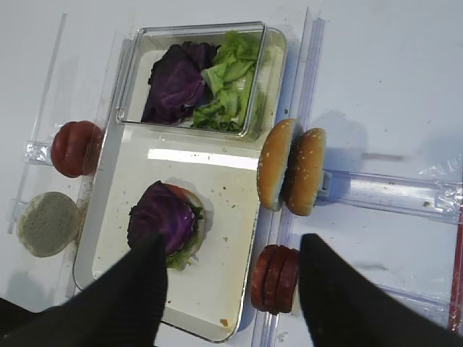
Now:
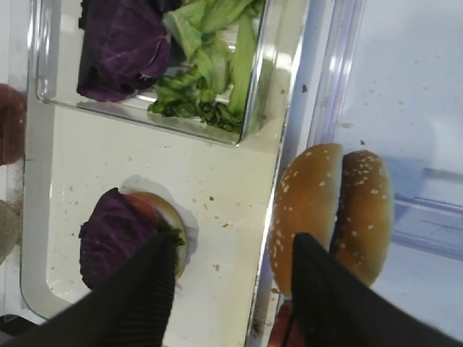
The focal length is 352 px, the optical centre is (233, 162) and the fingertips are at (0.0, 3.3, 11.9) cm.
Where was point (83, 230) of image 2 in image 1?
[133, 209]
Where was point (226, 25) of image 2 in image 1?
[238, 78]
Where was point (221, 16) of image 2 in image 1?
[235, 72]
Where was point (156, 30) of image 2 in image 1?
[196, 78]
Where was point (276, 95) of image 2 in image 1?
[268, 116]
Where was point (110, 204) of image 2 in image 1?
[155, 189]
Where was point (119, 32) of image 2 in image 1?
[173, 83]
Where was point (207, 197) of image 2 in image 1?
[221, 187]
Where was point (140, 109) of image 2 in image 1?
[181, 127]
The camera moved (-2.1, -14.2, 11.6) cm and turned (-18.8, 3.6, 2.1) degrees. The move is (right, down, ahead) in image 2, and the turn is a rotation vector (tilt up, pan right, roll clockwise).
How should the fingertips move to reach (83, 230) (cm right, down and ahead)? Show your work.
Same point in image 1: (133, 209)
Lens distortion: small
Without the rotation = (133, 209) rotated by (18.8, -3.6, -2.1) degrees = (107, 96)
Shift in y = 96 - 230 = -134 px
Pixels from centre = 96 - 162 = -66 px
Depth = (focal length * move down - pixels from centre * move ahead) / shift = (352 * (-14.2) - (-66) * 11.6) / (-134) = (-4998.4 - (-765.6)) / (-134) = -4232.8 / (-134) = 31.6 cm
Right of the camera: about -13.3 cm
Down from the camera: about 6.0 cm
From the fingertips = (right, down, depth) - fingertips = (-13.3, 6.0, 31.6) - (0.0, 3.3, 11.9) = (-13.3, 2.7, 19.7) cm
Would closing now pinch that exact spot? no
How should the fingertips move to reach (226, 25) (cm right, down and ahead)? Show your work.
Same point in image 1: (238, 78)
Lens distortion: small
Without the rotation = (238, 78) rotated by (18.8, -3.6, -2.1) degrees = (209, -60)
Shift in y = -60 - 25 = -85 px
Pixels from centre = -60 - 162 = -222 px
Depth = (focal length * move down - pixels from centre * move ahead) / shift = (352 * (-14.2) - (-222) * 11.6) / (-85) = (-4998.4 - (-2575.2)) / (-85) = -2423.2 / (-85) = 28.5 cm
Right of the camera = (x - centre x) * depth / focal length = (226 - 233) * 28.5 / 352 = -0.6 cm
Down from the camera = (y - centre y) * depth / focal length = (25 - 162) * 28.5 / 352 = -11.1 cm
From the fingertips = (right, down, depth) - fingertips = (-0.6, -11.1, 28.5) - (0.0, 3.3, 11.9) = (-0.6, -14.4, 16.6) cm
Would closing now pinch that exact spot? no
